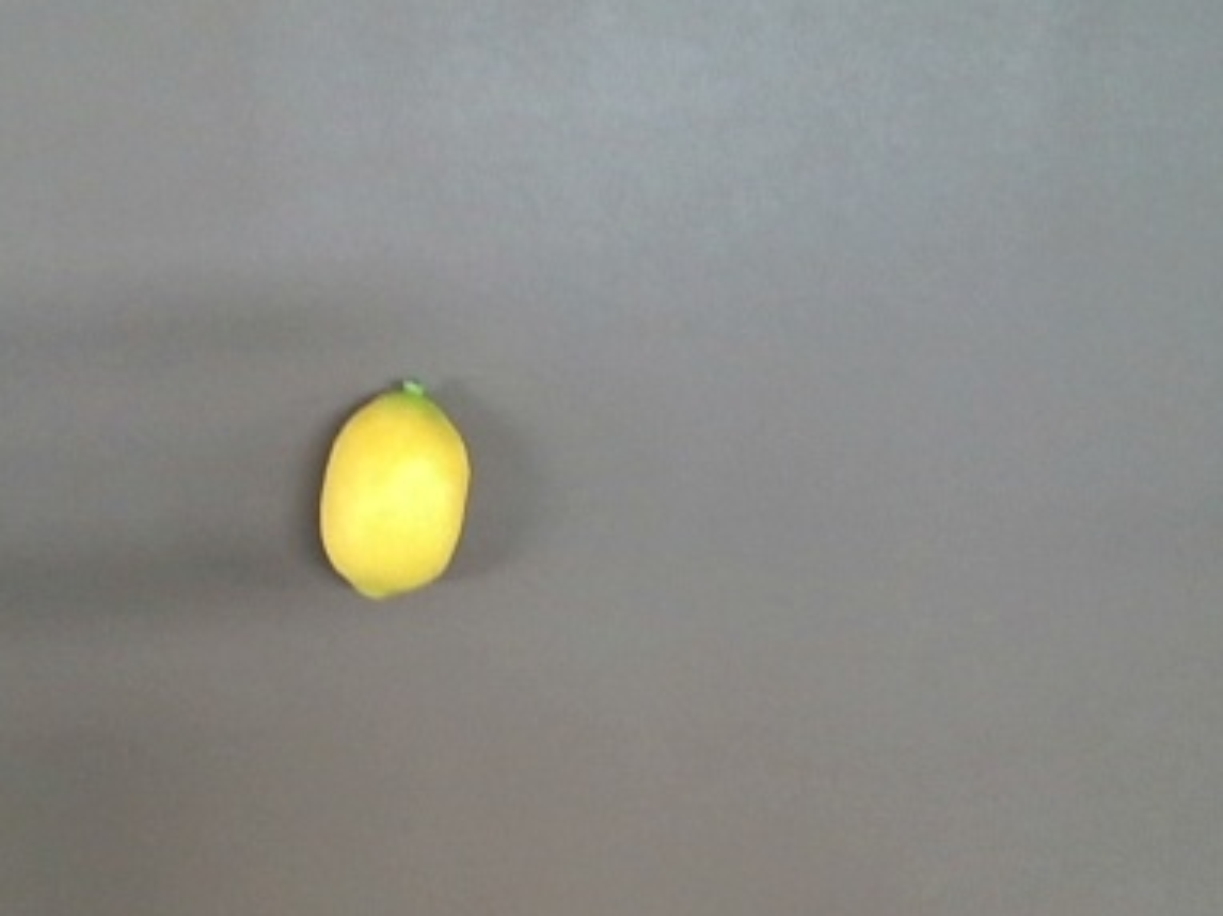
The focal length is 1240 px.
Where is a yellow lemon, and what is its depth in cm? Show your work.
Pixel: (398, 475)
Endpoints: (395, 389), (395, 594)
Size in pixels = 594 - 389 = 205 px
Actual size ~ 8.5 cm
Depth = focal length * actual size / size in pixels = 1240 * 8.5 / 205 = 51.4 cm
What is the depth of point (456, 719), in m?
0.59
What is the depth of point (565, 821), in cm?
60.8
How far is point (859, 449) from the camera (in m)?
0.56
